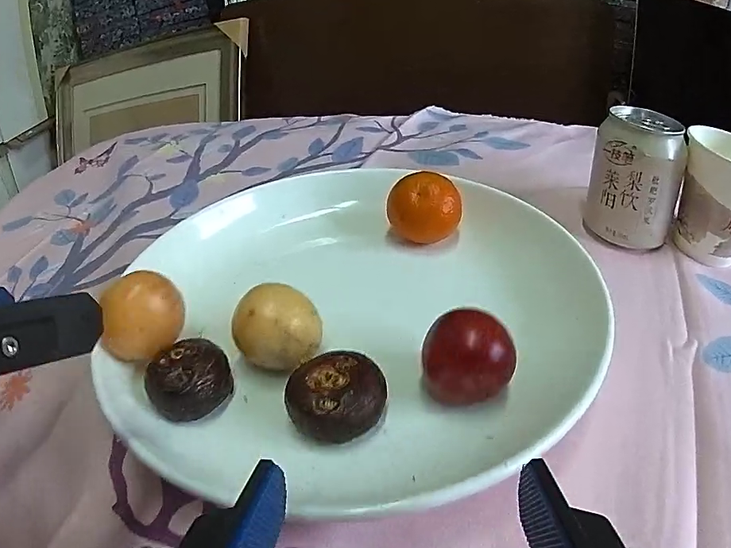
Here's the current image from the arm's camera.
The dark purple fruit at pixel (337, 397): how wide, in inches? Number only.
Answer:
1.6
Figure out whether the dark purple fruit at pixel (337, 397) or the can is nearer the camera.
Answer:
dark purple fruit
